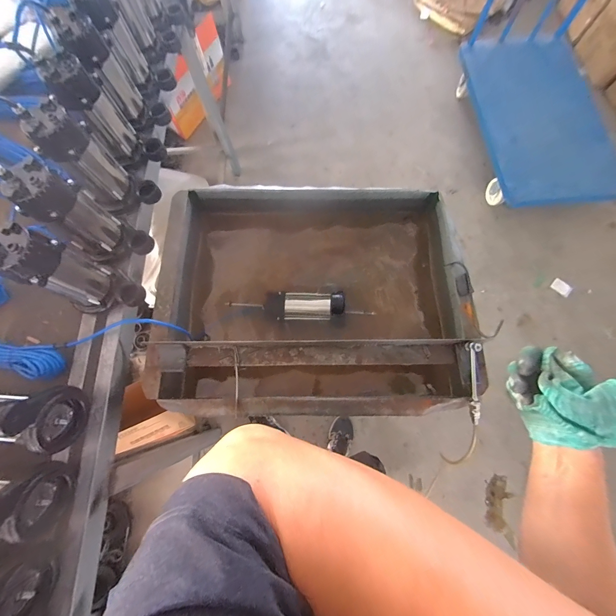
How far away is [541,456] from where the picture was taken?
38.4cm

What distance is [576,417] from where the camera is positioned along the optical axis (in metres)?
0.326

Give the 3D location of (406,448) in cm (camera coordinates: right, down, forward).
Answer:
(44.9, 64.2, 128.6)

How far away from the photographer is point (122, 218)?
0.718 metres

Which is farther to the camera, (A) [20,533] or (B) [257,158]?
(B) [257,158]

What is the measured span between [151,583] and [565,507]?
18.62 inches

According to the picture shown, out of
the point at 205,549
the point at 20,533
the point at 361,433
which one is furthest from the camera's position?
the point at 361,433

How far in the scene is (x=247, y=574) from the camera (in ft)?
0.412

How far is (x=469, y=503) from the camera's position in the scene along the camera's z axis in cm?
118.8

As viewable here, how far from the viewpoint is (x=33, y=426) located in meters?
0.494

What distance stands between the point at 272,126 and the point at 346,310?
4.898 ft

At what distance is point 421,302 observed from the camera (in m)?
0.840

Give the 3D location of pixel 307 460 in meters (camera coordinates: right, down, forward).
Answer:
(0.000, 0.092, 0.169)

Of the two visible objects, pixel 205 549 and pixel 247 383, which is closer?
pixel 205 549

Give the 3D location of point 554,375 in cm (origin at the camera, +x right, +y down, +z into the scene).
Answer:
(29.4, 8.1, 33.5)

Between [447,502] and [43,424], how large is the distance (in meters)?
1.392

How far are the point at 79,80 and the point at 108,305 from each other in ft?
1.523

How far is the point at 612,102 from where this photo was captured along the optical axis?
1765 millimetres

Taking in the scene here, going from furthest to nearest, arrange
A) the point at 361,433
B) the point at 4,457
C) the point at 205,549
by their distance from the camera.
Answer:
the point at 361,433
the point at 4,457
the point at 205,549

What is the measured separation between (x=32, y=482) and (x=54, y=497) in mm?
84

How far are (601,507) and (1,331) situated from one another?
3.700 ft

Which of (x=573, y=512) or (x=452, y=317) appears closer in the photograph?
(x=573, y=512)

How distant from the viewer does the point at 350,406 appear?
61.0 cm
